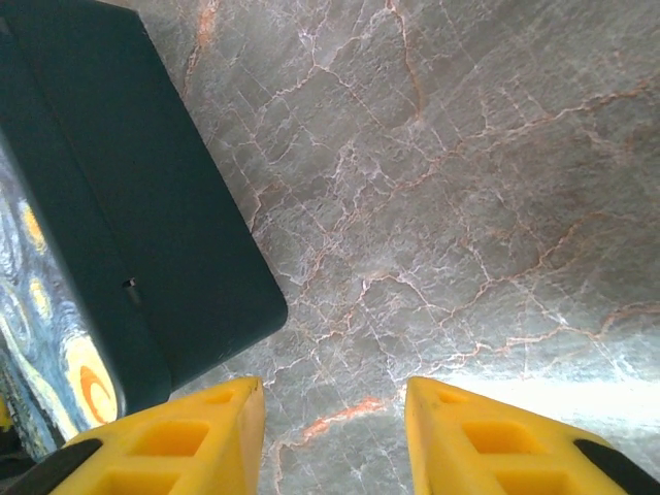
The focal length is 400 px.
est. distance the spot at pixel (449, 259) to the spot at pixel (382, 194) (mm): 31
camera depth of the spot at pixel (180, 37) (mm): 174
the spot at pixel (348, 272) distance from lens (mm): 152
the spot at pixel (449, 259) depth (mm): 129
